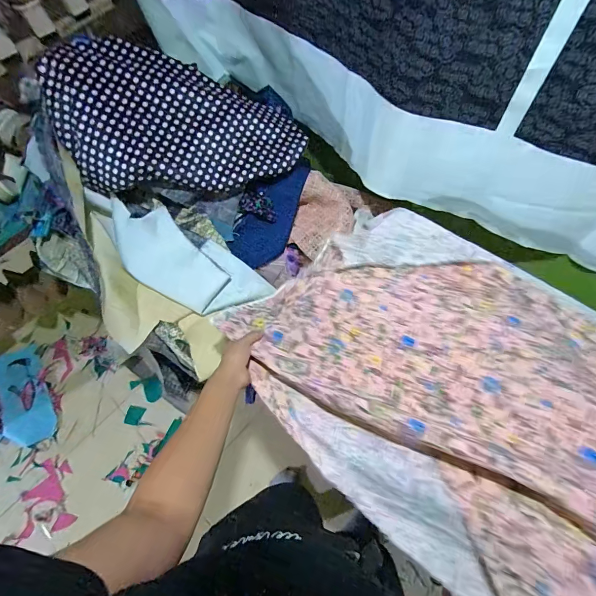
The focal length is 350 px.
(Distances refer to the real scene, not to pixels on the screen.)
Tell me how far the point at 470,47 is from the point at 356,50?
253 mm

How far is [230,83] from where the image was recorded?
3.611 ft

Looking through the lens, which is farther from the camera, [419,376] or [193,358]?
[193,358]

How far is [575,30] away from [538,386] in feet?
1.576

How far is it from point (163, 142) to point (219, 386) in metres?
0.524

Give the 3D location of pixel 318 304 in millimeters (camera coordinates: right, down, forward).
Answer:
(36, 11, 638)

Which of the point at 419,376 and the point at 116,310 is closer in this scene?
the point at 419,376

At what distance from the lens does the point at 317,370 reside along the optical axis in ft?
1.834

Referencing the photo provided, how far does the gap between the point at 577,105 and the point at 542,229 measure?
270mm

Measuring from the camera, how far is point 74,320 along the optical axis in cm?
146.6

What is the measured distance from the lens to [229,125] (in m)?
0.771

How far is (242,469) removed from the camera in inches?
49.12

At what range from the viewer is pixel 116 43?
72.9 centimetres

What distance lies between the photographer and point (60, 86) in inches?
26.97

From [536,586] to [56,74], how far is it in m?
1.108

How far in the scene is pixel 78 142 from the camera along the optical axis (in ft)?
2.328

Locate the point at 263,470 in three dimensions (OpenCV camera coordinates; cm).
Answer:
(-12.5, 63.1, 128.6)

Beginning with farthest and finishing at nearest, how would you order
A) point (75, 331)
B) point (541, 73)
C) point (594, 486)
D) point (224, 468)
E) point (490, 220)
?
point (75, 331) → point (224, 468) → point (490, 220) → point (541, 73) → point (594, 486)

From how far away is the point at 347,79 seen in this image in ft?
2.522

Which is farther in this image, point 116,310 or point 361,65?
point 116,310

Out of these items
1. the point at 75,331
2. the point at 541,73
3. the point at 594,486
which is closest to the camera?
the point at 594,486

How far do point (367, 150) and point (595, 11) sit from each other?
1.431 ft

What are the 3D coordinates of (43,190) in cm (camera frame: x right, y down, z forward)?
(-60.7, -25.6, 84.0)
